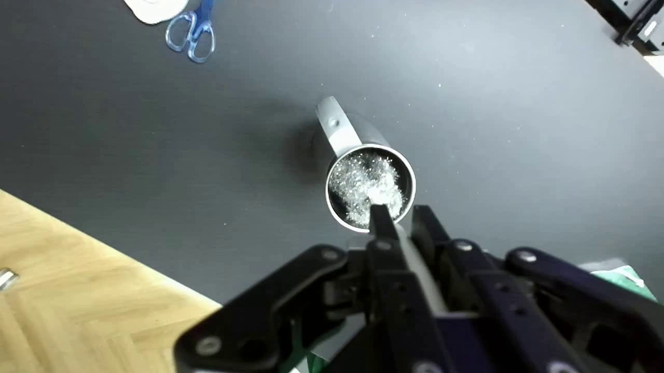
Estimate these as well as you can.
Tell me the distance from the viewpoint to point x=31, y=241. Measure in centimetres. 135 centimetres.
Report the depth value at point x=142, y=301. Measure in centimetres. 147 centimetres.
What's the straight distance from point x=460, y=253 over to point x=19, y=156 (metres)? 0.65 metres.
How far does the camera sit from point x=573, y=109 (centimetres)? 59 centimetres.
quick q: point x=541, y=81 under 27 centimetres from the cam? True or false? False.
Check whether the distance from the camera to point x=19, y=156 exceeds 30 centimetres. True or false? True.
